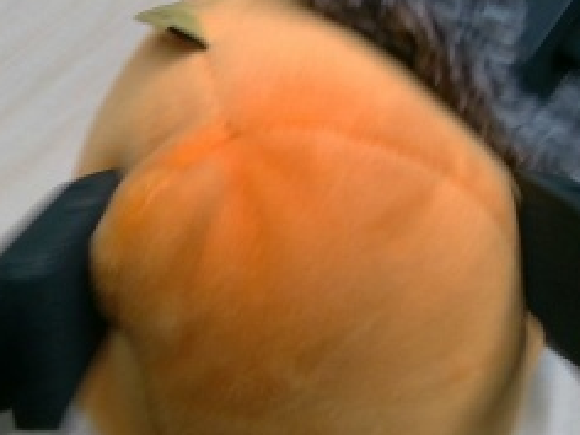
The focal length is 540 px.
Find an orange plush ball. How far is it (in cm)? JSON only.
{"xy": [325, 333], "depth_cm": 7.1}
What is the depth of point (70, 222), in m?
0.074
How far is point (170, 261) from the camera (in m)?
0.070
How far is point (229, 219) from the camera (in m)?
0.071
